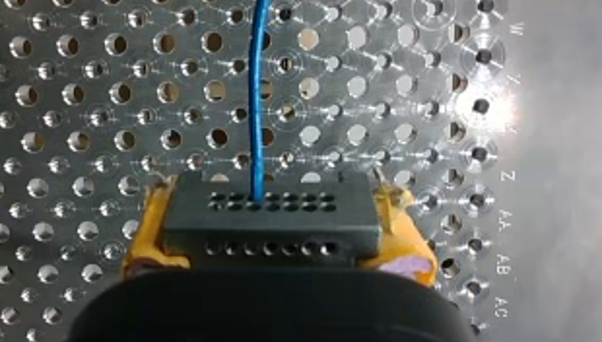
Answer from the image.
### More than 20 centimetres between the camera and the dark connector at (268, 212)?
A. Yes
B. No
B.

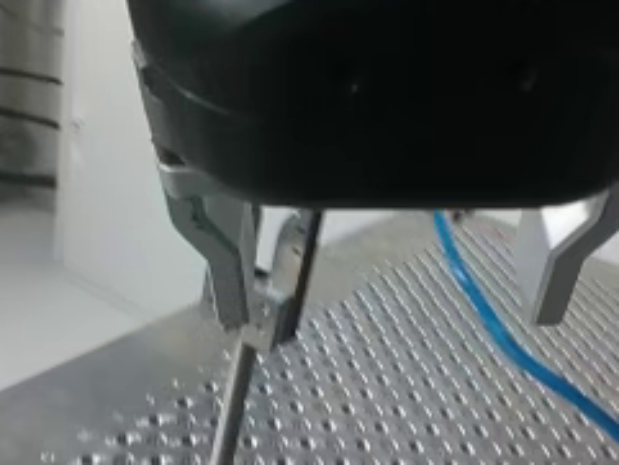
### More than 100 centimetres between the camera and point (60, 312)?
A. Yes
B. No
A.

